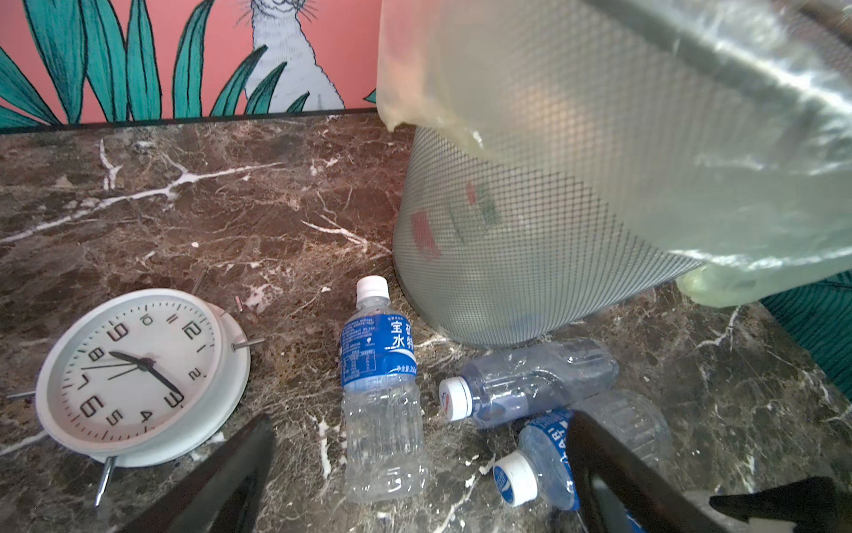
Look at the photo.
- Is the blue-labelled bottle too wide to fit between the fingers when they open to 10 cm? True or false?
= False.
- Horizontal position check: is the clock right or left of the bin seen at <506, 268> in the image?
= left
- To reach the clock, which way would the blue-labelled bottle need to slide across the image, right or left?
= left
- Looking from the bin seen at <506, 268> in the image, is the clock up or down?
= down
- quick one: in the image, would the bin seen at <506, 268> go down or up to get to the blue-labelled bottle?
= down
